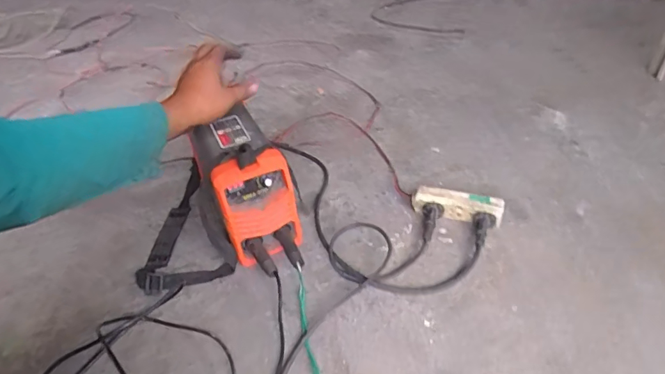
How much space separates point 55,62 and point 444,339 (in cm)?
133.2

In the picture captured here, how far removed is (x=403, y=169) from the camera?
868 millimetres

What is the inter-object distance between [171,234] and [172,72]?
0.652 m

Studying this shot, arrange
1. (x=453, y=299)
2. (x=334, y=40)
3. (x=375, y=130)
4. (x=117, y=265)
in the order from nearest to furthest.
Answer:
1. (x=453, y=299)
2. (x=117, y=265)
3. (x=375, y=130)
4. (x=334, y=40)

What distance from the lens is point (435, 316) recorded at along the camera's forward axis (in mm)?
623

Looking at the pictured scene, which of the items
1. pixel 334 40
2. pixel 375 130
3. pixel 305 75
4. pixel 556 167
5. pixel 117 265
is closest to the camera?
pixel 117 265

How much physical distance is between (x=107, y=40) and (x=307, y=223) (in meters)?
1.155

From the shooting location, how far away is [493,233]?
727mm

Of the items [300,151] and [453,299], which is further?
[300,151]

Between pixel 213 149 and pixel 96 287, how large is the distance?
0.268 meters

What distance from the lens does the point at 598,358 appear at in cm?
55.6

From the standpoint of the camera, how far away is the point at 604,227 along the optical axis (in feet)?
2.396

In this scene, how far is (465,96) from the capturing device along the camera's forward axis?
1049 mm

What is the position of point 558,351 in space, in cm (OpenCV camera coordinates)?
(27.1, 19.7, 56.7)

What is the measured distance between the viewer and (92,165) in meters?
0.512

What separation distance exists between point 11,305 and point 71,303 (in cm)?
8.7

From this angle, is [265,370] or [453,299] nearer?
[265,370]

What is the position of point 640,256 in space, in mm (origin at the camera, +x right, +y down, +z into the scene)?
(439, 99, 674)

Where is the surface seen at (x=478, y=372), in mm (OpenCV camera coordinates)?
(173, 219, 560)

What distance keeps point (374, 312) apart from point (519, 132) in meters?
0.501

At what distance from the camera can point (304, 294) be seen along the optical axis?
0.654 m

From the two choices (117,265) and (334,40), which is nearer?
(117,265)

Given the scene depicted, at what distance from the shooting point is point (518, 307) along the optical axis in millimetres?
630
